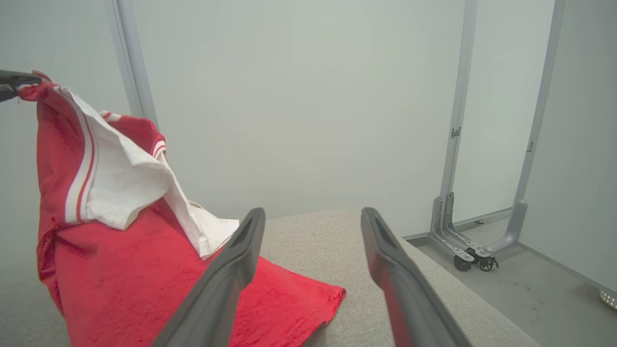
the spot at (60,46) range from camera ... 21.6 inches.
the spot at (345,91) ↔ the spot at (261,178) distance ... 15.0 inches.
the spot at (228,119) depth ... 27.2 inches.
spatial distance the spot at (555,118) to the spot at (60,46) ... 52.7 inches.
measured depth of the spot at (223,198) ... 29.9 inches.
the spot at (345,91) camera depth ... 29.3 inches.
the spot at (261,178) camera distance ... 30.3 inches.
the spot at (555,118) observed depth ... 25.7 inches.
